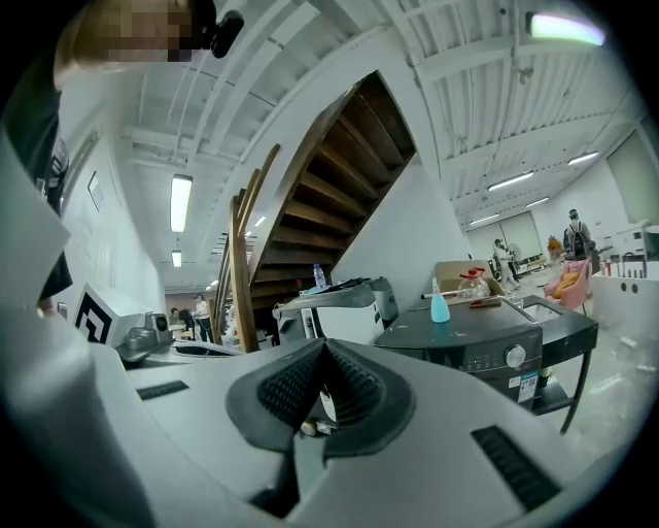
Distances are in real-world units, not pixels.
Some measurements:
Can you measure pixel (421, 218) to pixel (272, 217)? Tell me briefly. 1.71 m
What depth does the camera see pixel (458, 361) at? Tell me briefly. Somewhere near 0.35 m.
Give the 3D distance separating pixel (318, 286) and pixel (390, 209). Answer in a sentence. It's about 1.47 m.
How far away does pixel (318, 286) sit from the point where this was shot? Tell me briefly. About 1.16 m.
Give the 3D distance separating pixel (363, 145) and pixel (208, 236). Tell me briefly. 3.12 m
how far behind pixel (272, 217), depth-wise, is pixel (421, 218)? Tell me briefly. About 0.46 m further away.
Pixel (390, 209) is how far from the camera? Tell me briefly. Maybe 1.93 m.
